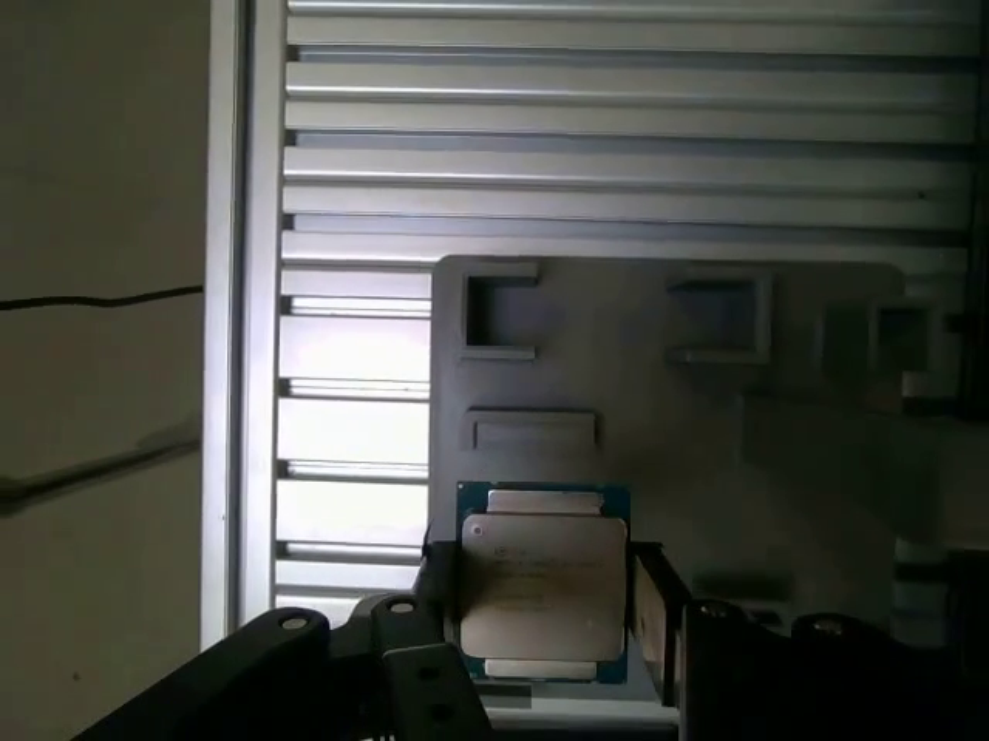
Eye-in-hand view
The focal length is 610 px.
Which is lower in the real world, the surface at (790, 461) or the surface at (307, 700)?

the surface at (790, 461)

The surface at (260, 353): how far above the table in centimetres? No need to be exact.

approx. 0 cm

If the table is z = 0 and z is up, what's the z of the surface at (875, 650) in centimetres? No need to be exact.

approx. 19 cm

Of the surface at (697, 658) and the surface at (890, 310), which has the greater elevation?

the surface at (697, 658)

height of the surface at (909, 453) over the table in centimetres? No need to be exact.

approx. 14 cm

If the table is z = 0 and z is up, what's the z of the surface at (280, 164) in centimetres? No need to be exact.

approx. 0 cm

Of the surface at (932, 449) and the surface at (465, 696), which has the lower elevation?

the surface at (932, 449)

